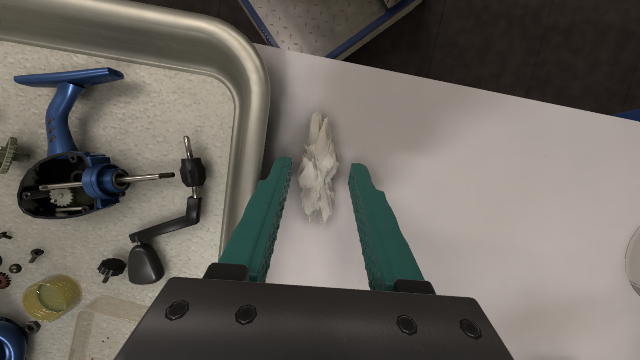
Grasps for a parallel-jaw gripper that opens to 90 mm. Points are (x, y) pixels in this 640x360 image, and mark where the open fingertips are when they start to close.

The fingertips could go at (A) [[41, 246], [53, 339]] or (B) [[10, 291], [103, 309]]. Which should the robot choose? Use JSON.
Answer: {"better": "A", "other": "blocked"}

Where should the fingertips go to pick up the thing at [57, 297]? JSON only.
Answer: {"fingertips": [[44, 246], [72, 339]]}

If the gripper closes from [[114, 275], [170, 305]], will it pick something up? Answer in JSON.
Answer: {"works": false, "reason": "slips"}

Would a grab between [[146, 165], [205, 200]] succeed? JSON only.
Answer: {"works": false, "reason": "slips"}

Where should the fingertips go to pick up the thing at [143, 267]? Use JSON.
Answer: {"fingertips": [[154, 204], [211, 236]]}

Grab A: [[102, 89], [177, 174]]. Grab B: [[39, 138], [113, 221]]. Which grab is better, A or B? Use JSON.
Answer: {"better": "B", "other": "too_narrow"}

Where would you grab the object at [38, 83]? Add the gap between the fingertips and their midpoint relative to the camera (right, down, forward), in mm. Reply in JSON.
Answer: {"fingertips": [[43, 142], [111, 134]], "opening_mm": 46, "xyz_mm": [-166, -28, 160]}

